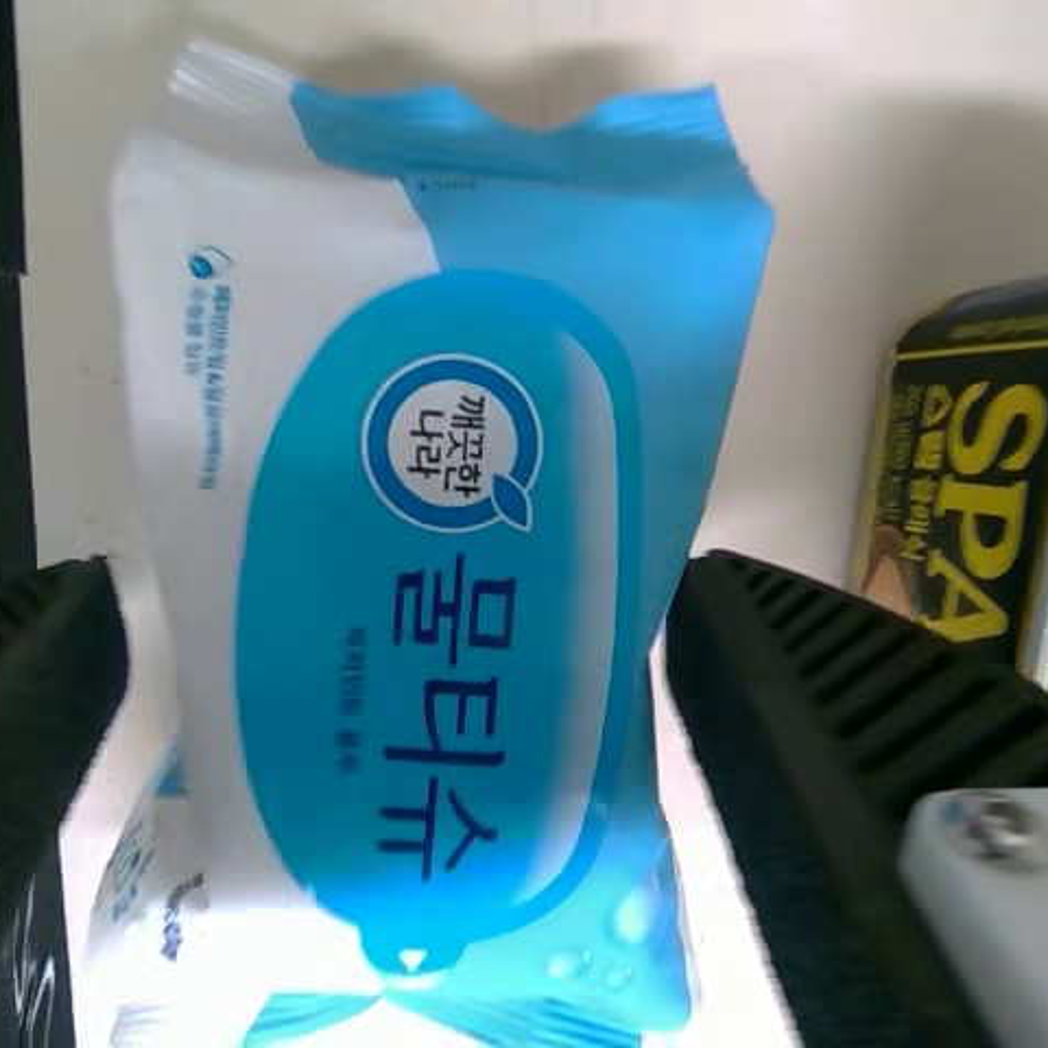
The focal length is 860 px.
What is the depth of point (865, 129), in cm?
15.5
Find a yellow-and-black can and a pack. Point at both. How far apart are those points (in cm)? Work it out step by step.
Yellow-and-black can: at (981, 459), depth: about 13.2 cm
Pack: at (437, 505), depth: about 9.9 cm
Gap across the image: about 8.4 cm
Depth gap = 13.2 - 9.9 = 3.3 cm
Distance = sqrt(gap across the image^2 + depth gap^2) = sqrt(8.4^2 + 3.3^2) = 9.0 cm
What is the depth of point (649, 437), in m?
0.10
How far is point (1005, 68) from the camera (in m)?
0.16
